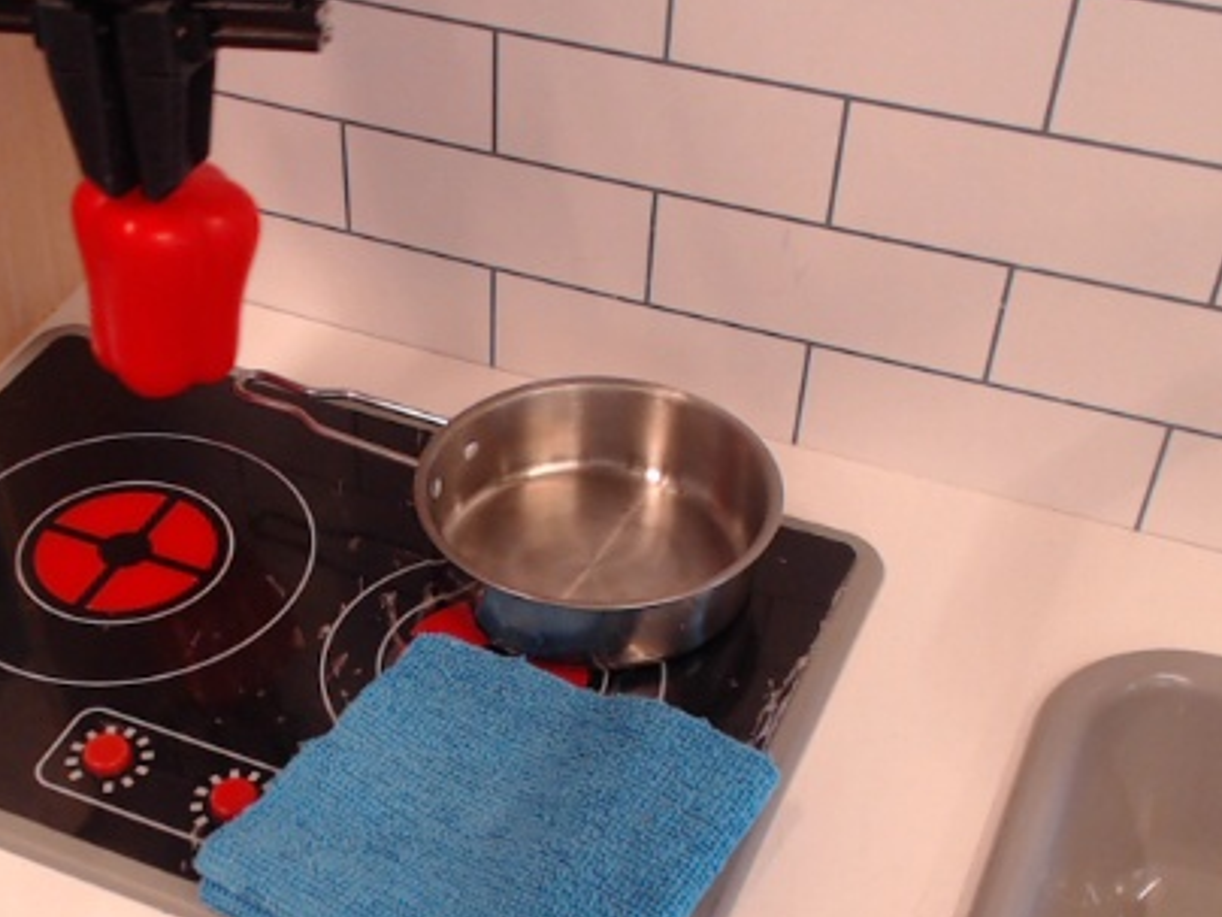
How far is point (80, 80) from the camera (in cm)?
46.0
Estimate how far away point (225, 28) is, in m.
0.451
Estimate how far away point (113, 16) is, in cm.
45.7
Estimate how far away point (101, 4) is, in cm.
45.6
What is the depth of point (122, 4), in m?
0.455
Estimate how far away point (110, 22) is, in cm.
45.9
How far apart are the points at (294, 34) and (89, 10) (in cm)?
5.2
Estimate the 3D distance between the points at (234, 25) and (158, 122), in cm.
3.1
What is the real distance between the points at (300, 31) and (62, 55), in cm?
6.1
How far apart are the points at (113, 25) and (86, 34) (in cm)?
0.9
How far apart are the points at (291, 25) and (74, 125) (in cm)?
6.4
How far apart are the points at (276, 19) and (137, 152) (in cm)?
6.4
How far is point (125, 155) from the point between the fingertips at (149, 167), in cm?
0.7
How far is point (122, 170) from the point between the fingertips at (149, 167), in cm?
0.7
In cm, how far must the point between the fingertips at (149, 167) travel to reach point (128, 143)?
0.8
